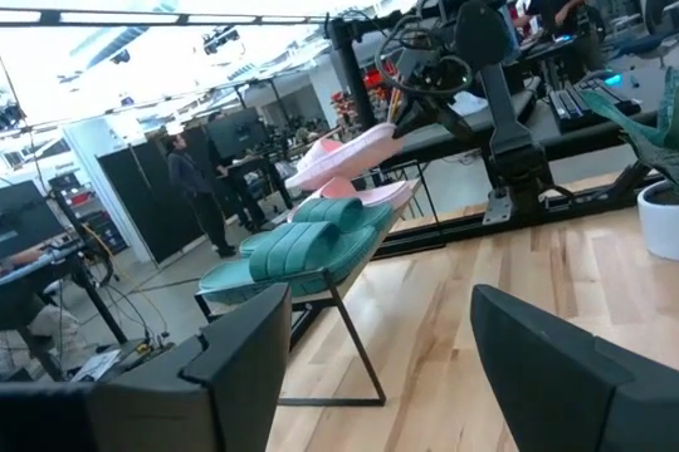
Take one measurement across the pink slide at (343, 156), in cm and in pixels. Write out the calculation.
Actual span ≈ 17.4 cm
Endpoints: (298, 170), (401, 140)
Span in pixels = √((401 - 298)² + (170 - 140)²) = 107 px
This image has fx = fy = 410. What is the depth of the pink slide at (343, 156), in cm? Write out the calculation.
Depth = focal length · actual span / span in pixels = 410 · 17.4 / 107 = 66.7 cm
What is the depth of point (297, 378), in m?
0.586
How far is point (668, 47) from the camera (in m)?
3.411
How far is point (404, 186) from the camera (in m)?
0.621
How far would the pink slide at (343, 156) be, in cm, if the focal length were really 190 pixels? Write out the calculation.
Depth = focal length · actual span / span in pixels = 190 · 17.4 / 107 = 30.9 cm
